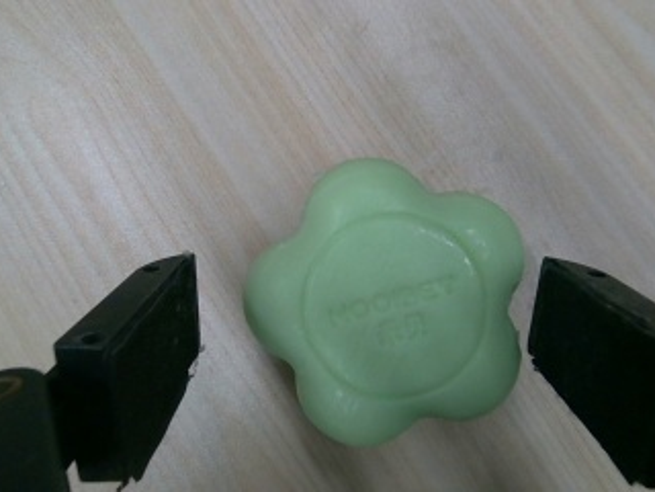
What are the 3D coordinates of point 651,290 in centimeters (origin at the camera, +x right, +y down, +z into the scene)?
(9.4, 1.3, 13.0)

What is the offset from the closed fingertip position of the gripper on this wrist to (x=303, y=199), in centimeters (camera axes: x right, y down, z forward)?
(-1.4, -2.0, 1.6)

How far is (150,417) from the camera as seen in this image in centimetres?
7.3

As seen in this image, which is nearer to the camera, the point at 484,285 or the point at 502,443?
the point at 484,285

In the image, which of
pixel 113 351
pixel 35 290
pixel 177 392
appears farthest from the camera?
pixel 35 290

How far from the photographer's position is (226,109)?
0.128 metres

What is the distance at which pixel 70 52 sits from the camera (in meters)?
0.128

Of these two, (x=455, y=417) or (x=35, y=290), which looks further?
(x=35, y=290)

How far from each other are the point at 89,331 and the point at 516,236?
8.5 centimetres

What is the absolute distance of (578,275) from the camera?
83 mm

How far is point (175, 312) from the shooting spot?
0.271ft

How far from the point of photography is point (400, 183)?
0.316 feet

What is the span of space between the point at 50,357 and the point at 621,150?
0.177 m

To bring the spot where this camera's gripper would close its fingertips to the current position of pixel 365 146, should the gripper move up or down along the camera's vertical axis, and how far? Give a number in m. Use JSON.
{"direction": "up", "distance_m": 0.035}

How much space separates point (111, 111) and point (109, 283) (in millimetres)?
50

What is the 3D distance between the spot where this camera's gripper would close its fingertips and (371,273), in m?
0.020

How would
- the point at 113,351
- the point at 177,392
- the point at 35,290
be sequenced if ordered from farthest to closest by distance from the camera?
the point at 35,290 → the point at 177,392 → the point at 113,351

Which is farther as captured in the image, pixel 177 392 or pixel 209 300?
pixel 209 300

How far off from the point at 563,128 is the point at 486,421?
0.088 metres

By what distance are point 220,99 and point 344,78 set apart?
1.44 inches

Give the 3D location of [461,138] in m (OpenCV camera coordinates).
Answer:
(0.039, -0.031, 0.129)

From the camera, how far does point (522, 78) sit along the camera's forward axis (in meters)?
0.129

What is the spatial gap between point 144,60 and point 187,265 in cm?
7.5

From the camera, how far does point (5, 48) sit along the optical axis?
0.420 feet

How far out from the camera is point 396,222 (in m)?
0.093

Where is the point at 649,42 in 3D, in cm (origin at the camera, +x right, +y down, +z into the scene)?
(9.3, -5.9, 12.9)

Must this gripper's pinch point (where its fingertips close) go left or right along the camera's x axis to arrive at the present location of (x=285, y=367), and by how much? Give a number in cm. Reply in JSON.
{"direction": "left", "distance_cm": 1.9}
